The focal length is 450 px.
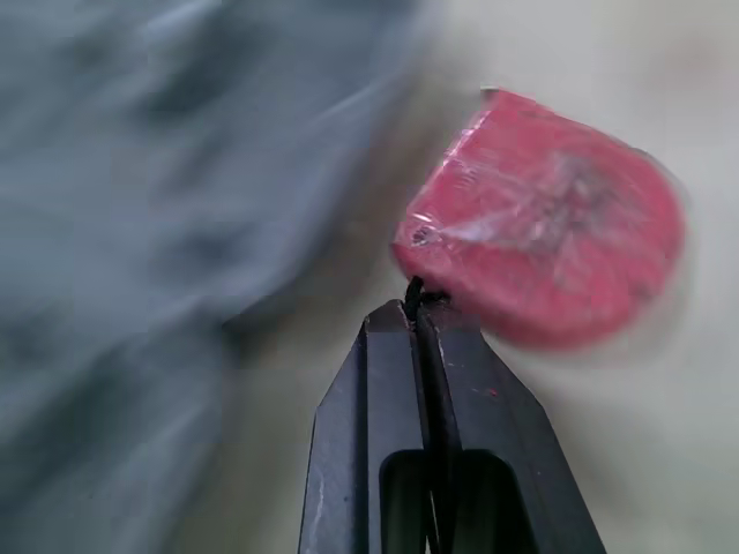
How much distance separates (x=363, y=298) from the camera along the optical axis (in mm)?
106

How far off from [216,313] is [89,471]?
3.9 cm

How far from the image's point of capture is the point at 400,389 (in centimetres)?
6.3

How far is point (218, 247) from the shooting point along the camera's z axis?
11.3 cm

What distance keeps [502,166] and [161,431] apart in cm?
9.3

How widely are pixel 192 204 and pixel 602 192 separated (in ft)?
0.341

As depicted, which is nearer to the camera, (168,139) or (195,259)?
(195,259)

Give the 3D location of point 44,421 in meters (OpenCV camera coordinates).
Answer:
(-0.069, 0.030, 0.095)

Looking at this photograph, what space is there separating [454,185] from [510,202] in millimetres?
13

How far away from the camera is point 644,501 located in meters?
0.089

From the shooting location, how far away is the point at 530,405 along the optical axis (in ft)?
0.205

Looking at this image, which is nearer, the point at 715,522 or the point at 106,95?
the point at 715,522

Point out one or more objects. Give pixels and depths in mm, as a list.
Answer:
- tape measure [544, 221]: 102 mm

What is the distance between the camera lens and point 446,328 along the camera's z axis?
0.078m

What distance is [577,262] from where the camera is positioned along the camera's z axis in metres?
0.100

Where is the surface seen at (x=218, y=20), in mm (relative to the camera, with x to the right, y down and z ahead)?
(-50, -85, 148)

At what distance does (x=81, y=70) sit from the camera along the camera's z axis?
0.477 ft

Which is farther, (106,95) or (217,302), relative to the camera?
(106,95)
